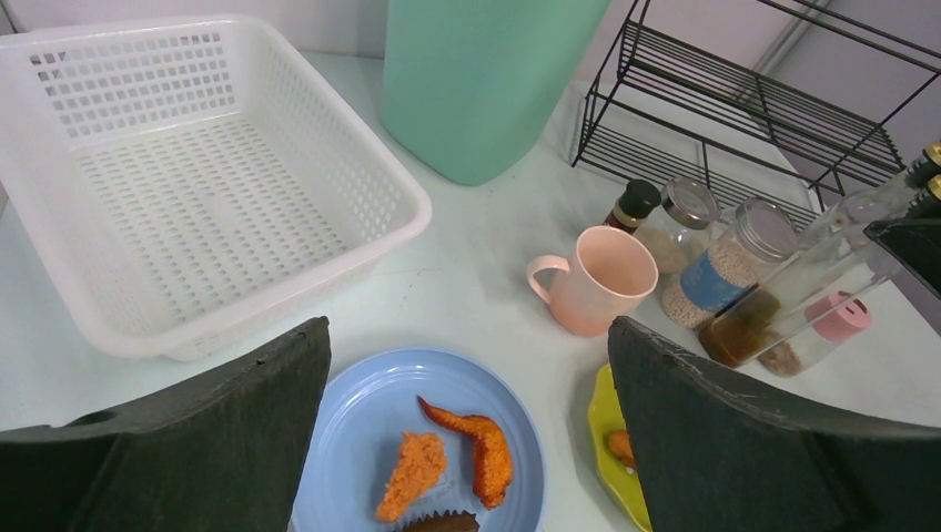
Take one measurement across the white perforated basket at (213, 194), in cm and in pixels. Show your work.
Physical span ≈ 27.3 cm
Edge pixels: (30, 236), (324, 80)
Span in the image = √((324 - 30)² + (236 - 80)²) = 333 px
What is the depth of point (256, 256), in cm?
45.8
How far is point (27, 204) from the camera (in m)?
0.326
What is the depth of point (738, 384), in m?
0.090
